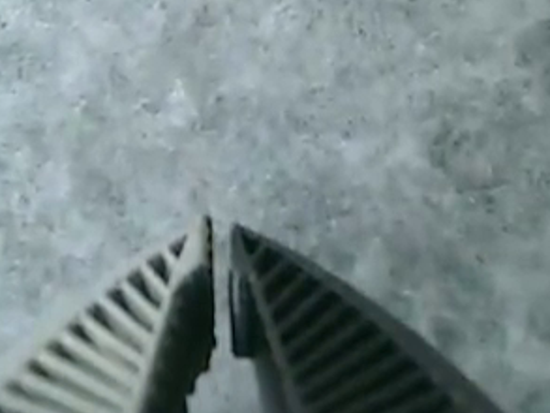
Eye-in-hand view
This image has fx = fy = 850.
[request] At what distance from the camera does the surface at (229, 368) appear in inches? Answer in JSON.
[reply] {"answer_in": 6.2}
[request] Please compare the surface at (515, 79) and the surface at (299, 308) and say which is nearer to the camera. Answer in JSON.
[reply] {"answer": "surface at (299, 308)"}
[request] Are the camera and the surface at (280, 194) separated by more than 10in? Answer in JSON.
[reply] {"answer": false}
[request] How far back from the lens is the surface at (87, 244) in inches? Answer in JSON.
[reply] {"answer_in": 6.6}
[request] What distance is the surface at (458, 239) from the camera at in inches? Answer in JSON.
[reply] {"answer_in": 6.3}
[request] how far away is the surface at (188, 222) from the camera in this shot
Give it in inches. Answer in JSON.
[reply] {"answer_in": 6.5}
